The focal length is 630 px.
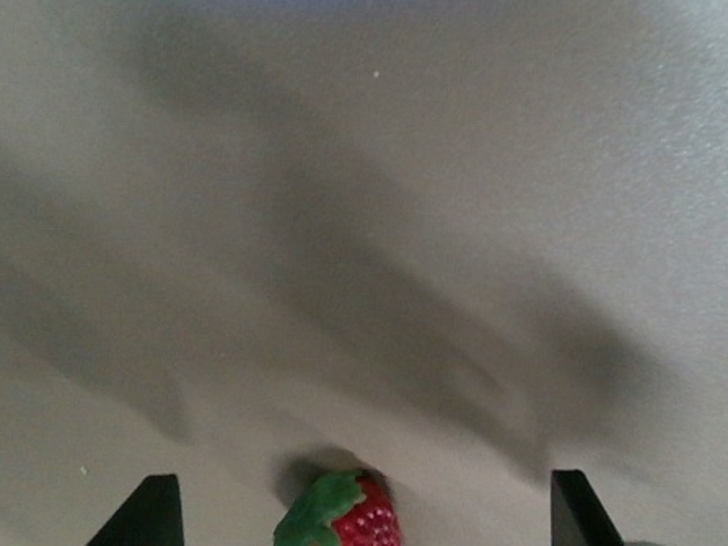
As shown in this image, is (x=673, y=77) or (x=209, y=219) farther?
(x=209, y=219)

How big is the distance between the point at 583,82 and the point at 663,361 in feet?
0.22

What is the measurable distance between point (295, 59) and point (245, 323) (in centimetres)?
6.7

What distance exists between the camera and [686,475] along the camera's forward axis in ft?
0.49

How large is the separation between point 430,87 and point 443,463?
9.6 centimetres

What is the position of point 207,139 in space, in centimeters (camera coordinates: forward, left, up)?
(14.7, 3.6, 3.1)

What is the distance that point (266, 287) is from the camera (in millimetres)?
158

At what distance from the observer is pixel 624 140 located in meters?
0.13

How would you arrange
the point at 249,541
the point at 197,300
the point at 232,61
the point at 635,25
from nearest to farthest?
1. the point at 635,25
2. the point at 232,61
3. the point at 197,300
4. the point at 249,541

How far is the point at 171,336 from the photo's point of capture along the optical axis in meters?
0.17

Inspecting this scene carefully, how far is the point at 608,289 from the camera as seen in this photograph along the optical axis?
0.453ft

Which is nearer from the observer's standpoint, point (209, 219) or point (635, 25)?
point (635, 25)

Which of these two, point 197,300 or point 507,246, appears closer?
point 507,246

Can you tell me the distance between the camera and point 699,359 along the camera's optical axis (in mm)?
139

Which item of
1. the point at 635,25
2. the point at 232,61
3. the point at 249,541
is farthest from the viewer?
the point at 249,541

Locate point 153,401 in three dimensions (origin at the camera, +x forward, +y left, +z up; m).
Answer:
(0.180, 0.058, -0.036)

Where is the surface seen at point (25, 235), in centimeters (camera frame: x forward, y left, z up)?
(16.9, 8.7, 1.0)

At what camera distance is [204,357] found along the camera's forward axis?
0.17m

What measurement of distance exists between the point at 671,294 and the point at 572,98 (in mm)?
49

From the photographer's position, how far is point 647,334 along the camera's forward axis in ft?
0.46

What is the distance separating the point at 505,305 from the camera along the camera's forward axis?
145mm

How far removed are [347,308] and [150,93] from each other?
6.7cm

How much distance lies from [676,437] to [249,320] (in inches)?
4.31
